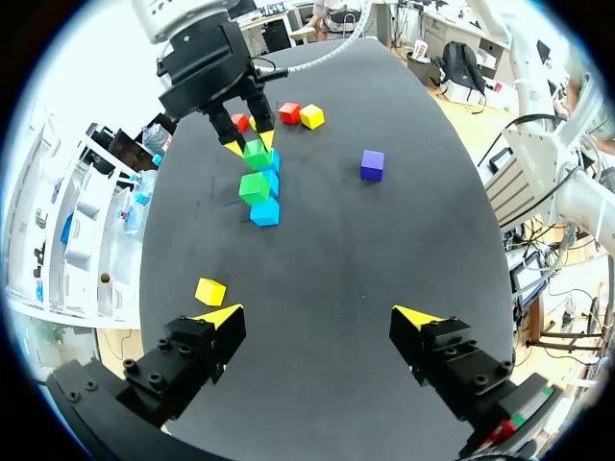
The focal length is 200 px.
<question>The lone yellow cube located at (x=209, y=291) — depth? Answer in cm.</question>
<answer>Approx. 23.9 centimetres.</answer>
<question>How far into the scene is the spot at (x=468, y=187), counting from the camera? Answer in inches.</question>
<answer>Approx. 9.7 inches.</answer>
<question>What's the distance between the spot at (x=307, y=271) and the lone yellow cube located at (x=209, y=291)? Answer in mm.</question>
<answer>Approx. 136 millimetres.</answer>
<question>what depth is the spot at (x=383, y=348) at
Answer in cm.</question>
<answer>Approx. 21.0 centimetres.</answer>
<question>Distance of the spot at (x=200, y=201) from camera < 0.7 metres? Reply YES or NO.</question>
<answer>YES.</answer>
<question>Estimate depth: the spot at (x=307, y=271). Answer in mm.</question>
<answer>Approx. 256 millimetres.</answer>
